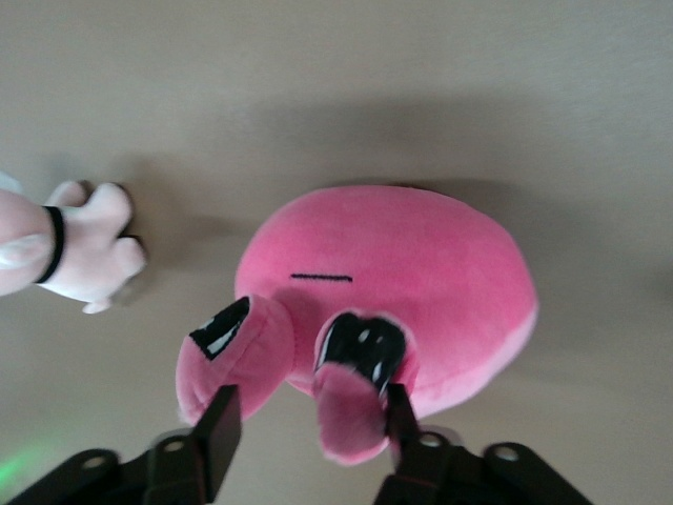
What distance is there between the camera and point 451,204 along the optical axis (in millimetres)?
244

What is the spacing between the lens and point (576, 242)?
0.270 m

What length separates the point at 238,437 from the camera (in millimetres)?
153

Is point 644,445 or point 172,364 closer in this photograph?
point 644,445

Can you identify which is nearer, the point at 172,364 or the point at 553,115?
the point at 553,115

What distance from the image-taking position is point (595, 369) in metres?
0.293

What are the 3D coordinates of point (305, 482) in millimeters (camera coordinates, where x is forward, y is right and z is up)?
(455, -38, -257)

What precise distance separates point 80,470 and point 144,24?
358 millimetres

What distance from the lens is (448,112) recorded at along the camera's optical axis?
0.274 metres

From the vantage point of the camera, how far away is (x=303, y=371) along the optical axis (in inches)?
7.93

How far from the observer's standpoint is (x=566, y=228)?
0.270m

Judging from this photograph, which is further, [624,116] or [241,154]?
[241,154]

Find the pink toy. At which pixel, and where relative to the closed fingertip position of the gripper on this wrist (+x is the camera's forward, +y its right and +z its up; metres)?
(409, 263), offset (0.040, 0.046, 0.055)

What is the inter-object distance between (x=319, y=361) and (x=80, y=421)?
1.997ft

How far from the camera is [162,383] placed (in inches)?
19.42

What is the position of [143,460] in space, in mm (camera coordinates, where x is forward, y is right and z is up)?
(115, -56, -59)

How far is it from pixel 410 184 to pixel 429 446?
0.218m

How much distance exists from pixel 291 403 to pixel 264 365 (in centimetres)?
26.0

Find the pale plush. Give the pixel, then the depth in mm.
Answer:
(73, 247), 368 mm
